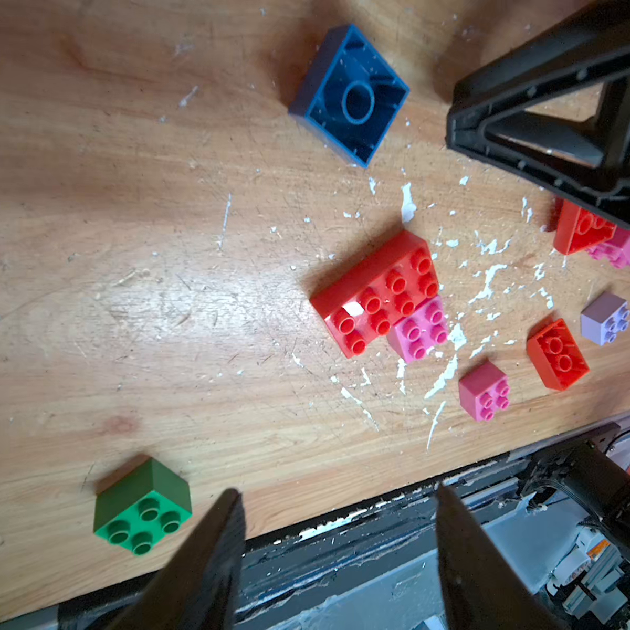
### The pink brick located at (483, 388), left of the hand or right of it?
right

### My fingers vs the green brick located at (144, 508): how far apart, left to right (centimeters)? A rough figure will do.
9 centimeters to the left

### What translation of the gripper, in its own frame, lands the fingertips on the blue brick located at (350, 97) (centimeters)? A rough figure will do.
1 centimeter to the right, then 9 centimeters up, then 9 centimeters forward

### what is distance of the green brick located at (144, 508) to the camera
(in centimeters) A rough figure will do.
roughly 17 centimeters

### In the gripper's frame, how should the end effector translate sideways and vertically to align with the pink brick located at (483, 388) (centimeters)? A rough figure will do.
11 centimeters to the right, then 9 centimeters down

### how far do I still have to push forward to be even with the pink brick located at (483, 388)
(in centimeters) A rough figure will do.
roughly 15 centimeters

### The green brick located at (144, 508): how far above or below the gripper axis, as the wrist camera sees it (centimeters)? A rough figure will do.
7 centimeters down

